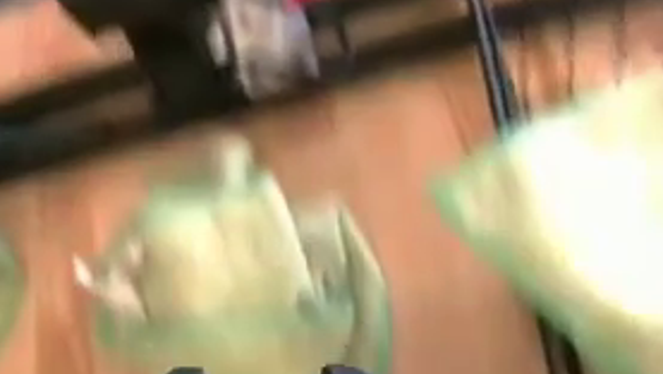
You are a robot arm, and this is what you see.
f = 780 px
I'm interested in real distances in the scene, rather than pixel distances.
What's the length of the vector from pixel (247, 281) to pixel (566, 61)? Roughly is fine.
Answer:
Taking depth into account, pixel (247, 281) and pixel (566, 61) are 25 cm apart.
Estimate the distance between the camera and pixel (247, 281). Roughly is fine.
Answer:
Pixel (247, 281) is at a depth of 39 cm.
Estimate how far from the lens pixel (642, 221) is. Roughly is fine.
Answer:
The distance between the camera and pixel (642, 221) comes out to 32 cm.
Check whether pixel (592, 372) lies at a greater depth than pixel (338, 27). True or false?
Answer:
False
